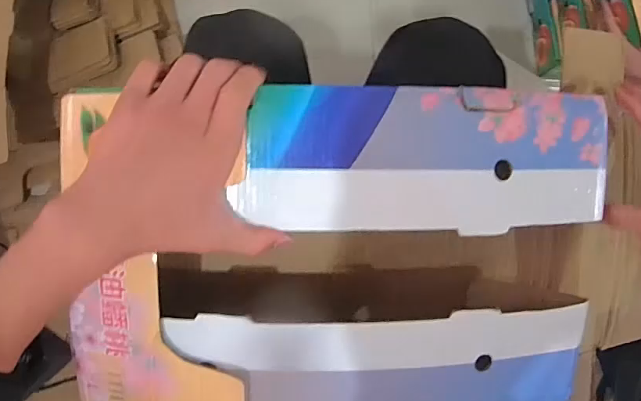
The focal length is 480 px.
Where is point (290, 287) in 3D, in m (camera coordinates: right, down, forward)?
(-0.024, 0.073, 0.398)

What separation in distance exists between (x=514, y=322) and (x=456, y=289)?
0.09m

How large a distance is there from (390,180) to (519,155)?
0.10 m

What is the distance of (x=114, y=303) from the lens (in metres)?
0.30

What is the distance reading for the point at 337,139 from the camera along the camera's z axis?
30.3cm

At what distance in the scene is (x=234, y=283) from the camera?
393 millimetres

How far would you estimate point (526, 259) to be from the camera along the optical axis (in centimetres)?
40.7

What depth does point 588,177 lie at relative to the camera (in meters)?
0.32

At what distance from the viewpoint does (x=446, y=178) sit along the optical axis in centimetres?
31.1

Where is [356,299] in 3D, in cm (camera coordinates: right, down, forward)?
(3.2, 8.4, 40.3)

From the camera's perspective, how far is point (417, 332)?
1.042 feet

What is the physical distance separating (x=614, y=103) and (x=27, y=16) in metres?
0.84

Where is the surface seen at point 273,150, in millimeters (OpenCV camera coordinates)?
(-29, -31, 298)

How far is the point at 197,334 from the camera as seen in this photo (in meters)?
0.31

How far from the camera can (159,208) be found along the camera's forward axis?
26.5 centimetres

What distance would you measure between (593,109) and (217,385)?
0.33 meters
